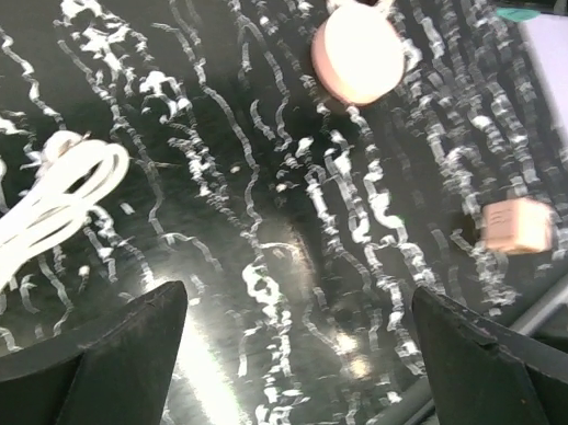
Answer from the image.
1. which way does the block @ (517, 224) move in the image to get to the pink round socket hub, up or down?
A. up B. down
A
2. Moving the block @ (517, 224) horizontally to reach the pink round socket hub: right or left?
A. right B. left
B
3. If the gripper were moved 30 cm forward, would its fingertips stop short of the pink round socket hub?
A. No B. Yes
B
